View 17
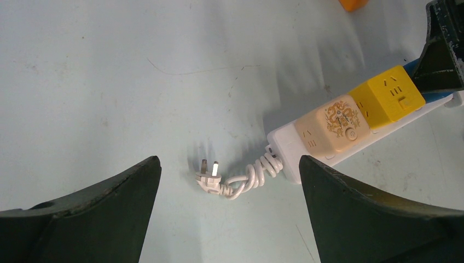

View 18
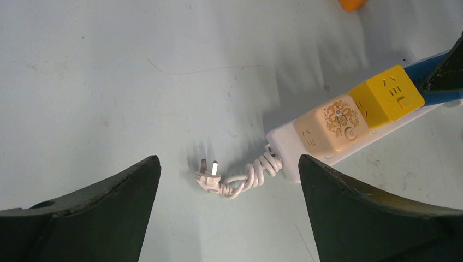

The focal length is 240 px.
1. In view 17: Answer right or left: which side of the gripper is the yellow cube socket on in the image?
Right.
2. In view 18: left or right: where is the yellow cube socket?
Right.
